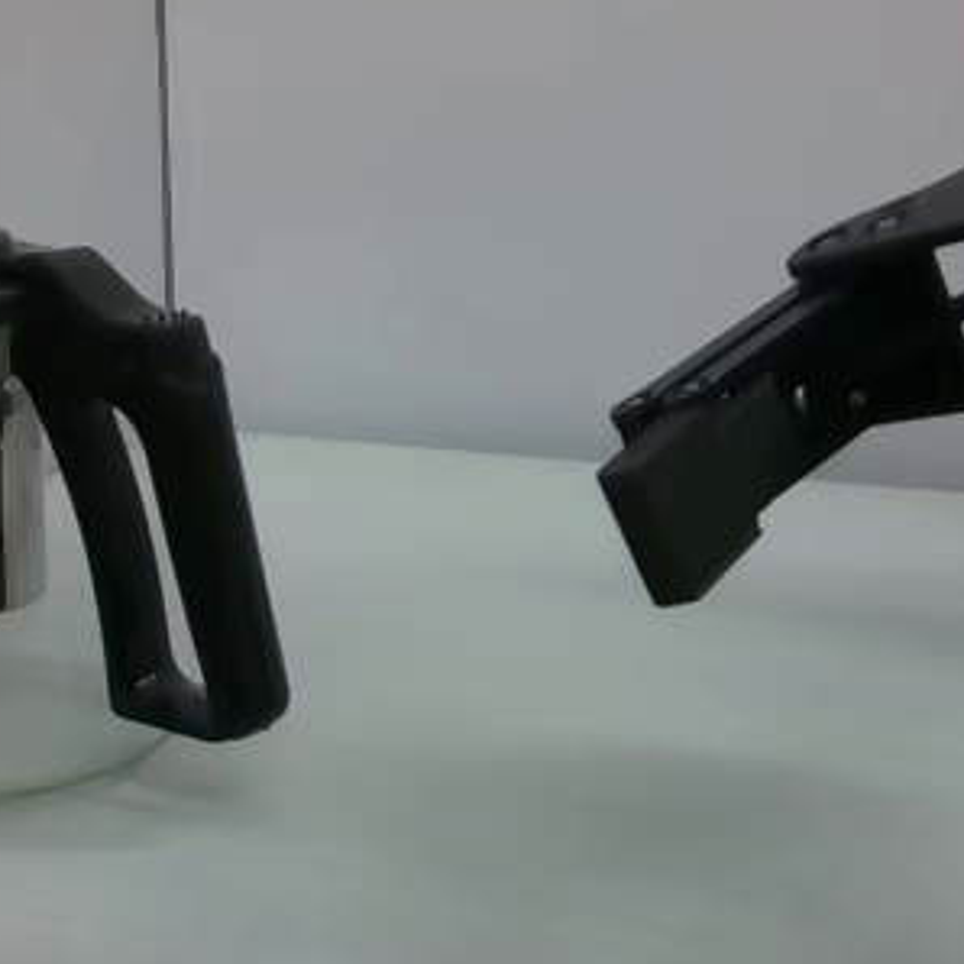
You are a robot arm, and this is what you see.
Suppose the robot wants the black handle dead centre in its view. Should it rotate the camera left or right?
Left
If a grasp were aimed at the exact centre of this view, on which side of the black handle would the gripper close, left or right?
Right
